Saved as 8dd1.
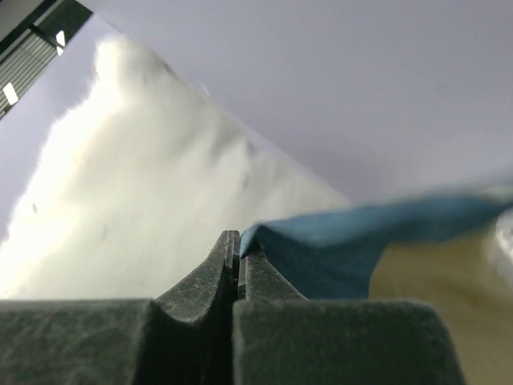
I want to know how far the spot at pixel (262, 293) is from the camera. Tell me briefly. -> The spot at pixel (262, 293) sits 3.2 in from the camera.
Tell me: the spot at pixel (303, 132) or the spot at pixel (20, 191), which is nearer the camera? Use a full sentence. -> Comparing how far the spot at pixel (303, 132) and the spot at pixel (20, 191) are from the camera, the nearer is the spot at pixel (20, 191).
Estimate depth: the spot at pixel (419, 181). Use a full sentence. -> The distance from the camera to the spot at pixel (419, 181) is 32.9 in.
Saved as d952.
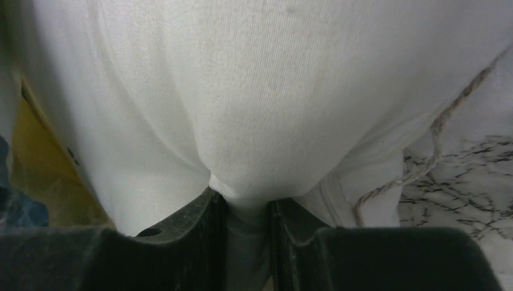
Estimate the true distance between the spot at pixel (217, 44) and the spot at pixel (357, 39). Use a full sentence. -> The segment joining the spot at pixel (217, 44) and the spot at pixel (357, 39) has a length of 2.0 in.
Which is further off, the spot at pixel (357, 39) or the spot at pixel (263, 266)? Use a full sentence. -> Given the spot at pixel (357, 39) and the spot at pixel (263, 266), the farther one from the lens is the spot at pixel (263, 266).
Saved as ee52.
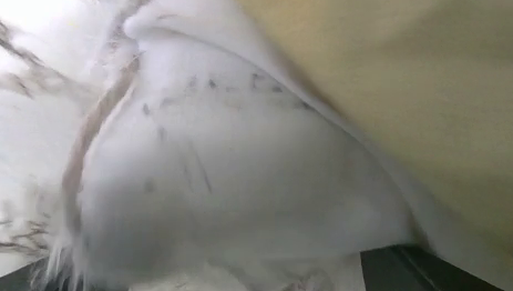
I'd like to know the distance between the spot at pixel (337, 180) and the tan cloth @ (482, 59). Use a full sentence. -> Measured point to point, the spot at pixel (337, 180) and the tan cloth @ (482, 59) are 1.7 in apart.
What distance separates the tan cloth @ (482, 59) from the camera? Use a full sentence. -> From the viewpoint of this photo, the tan cloth @ (482, 59) is 4.1 in away.
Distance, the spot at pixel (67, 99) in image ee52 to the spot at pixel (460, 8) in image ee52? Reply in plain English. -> Straight-line distance, the spot at pixel (67, 99) in image ee52 to the spot at pixel (460, 8) in image ee52: 7.3 in.
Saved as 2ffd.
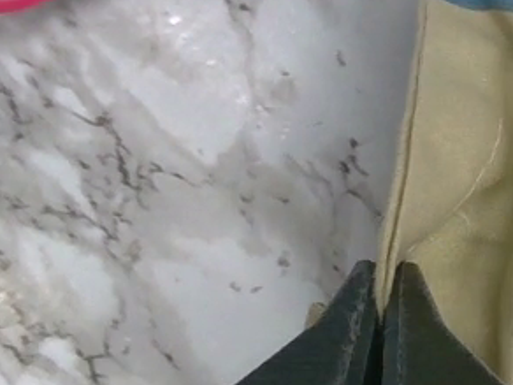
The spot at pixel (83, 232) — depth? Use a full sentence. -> The distance between the camera and the spot at pixel (83, 232) comes out to 11.5 in.
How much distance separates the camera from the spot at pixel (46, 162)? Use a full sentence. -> The distance from the camera to the spot at pixel (46, 162) is 11.5 in.
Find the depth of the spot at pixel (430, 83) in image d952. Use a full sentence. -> The depth of the spot at pixel (430, 83) in image d952 is 4.6 in.
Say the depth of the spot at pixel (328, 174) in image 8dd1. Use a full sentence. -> The spot at pixel (328, 174) in image 8dd1 is at a depth of 39.9 in.
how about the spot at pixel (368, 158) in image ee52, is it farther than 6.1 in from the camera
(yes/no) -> no
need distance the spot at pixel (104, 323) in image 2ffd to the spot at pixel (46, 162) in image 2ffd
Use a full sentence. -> The real-world distance between the spot at pixel (104, 323) in image 2ffd and the spot at pixel (46, 162) in image 2ffd is approximately 2.4 in.
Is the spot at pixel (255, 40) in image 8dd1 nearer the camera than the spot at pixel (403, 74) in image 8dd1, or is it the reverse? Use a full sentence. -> Checking the spot at pixel (255, 40) in image 8dd1 against the spot at pixel (403, 74) in image 8dd1, the one with less depth is the spot at pixel (403, 74) in image 8dd1.
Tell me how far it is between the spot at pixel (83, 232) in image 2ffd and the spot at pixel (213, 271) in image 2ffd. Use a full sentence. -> The segment joining the spot at pixel (83, 232) in image 2ffd and the spot at pixel (213, 271) in image 2ffd has a length of 1.9 in.
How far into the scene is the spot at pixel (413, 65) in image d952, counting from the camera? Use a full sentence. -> In camera coordinates, the spot at pixel (413, 65) in image d952 has a depth of 4.1 in.
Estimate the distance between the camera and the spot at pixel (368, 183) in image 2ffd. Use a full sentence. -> From the lens, the spot at pixel (368, 183) in image 2ffd is about 11.8 in away.
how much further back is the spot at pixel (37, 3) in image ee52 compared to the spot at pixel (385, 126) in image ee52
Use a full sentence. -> From the viewpoint, the spot at pixel (37, 3) in image ee52 is farther than the spot at pixel (385, 126) in image ee52 by approximately 4.6 in.
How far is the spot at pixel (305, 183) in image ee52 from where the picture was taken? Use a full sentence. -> From the lens, the spot at pixel (305, 183) in image ee52 is about 4.8 in away.
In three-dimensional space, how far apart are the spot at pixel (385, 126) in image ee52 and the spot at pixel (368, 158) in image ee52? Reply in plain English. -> Straight-line distance, the spot at pixel (385, 126) in image ee52 to the spot at pixel (368, 158) in image ee52: 0.4 in.
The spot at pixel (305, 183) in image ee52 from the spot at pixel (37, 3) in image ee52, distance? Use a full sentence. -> The direct distance between the spot at pixel (305, 183) in image ee52 and the spot at pixel (37, 3) in image ee52 works out to 6.9 in.
